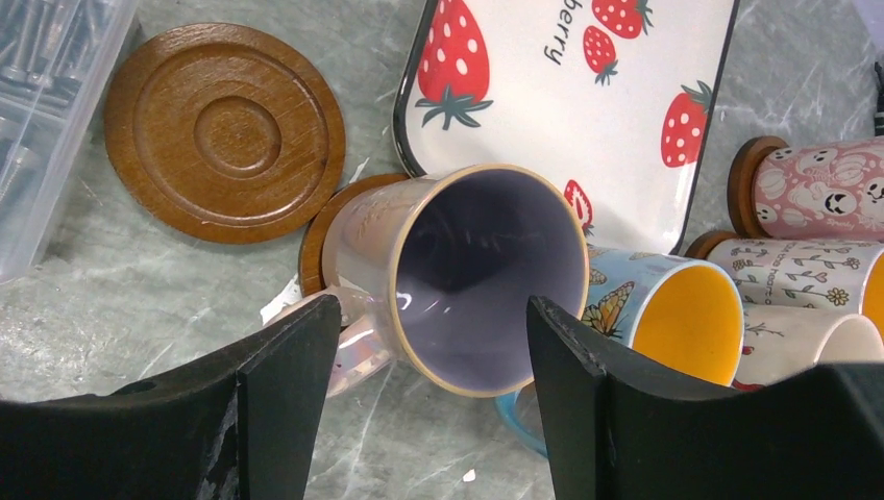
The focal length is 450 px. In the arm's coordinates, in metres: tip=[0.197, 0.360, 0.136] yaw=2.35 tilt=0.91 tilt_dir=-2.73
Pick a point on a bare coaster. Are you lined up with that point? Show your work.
Bare coaster: at (223, 130)
Going straight down, the gripper lands at: (350, 271)
Offset right in the image ≈ -0.066 m
Offset up in the image ≈ 0.075 m
Image right, in the arm's axes = (cos(yaw), sin(yaw)) = (cos(2.35), sin(2.35)) = (-0.703, 0.711)
Image up, in the arm's axes = (-sin(yaw), cos(yaw)) = (-0.711, -0.703)
Move = offset right × image right + offset up × image up = -0.066 × (-0.703, 0.711) + 0.075 × (-0.711, -0.703) = (-0.007, -0.100) m
Target = tip + move = (0.197, 0.360) + (-0.007, -0.100) = (0.190, 0.260) m
Length of the move = √((-0.007)² + (-0.100)²) = 0.100 m
Lined up (within 0.02 m)? 0.100 ≥ 0.02, so no
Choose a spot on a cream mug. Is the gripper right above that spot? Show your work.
Cream mug: at (802, 273)
Going straight down, the gripper lands at: (350, 271)
Offset right in the image ≈ 0.312 m
Offset up in the image ≈ -0.007 m
Image right, in the arm's axes = (cos(yaw), sin(yaw)) = (cos(2.35), sin(2.35)) = (-0.703, 0.711)
Image up, in the arm's axes = (-sin(yaw), cos(yaw)) = (-0.711, -0.703)
Move = offset right × image right + offset up × image up = 0.312 × (-0.703, 0.711) + (-0.007) × (-0.711, -0.703) = (-0.214, 0.227) m
Target = tip + move = (0.197, 0.360) + (-0.214, 0.227) = (-0.017, 0.587) m
Length of the move = √((-0.214)² + 0.227²) = 0.312 m
Lined up (within 0.02 m)? 0.312 ≥ 0.02, so no
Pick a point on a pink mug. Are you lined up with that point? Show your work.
Pink mug: at (823, 189)
Going straight down, the gripper lands at: (350, 271)
Offset right in the image ≈ 0.382 m
Offset up in the image ≈ 0.058 m
Image right, in the arm's axes = (cos(yaw), sin(yaw)) = (cos(2.35), sin(2.35)) = (-0.703, 0.711)
Image up, in the arm's axes = (-sin(yaw), cos(yaw)) = (-0.711, -0.703)
Move = offset right × image right + offset up × image up = 0.382 × (-0.703, 0.711) + 0.058 × (-0.711, -0.703) = (-0.310, 0.231) m
Target = tip + move = (0.197, 0.360) + (-0.310, 0.231) = (-0.113, 0.591) m
Length of the move = √((-0.310)² + 0.231²) = 0.387 m
Lined up (within 0.02 m)? 0.387 ≥ 0.02, so no
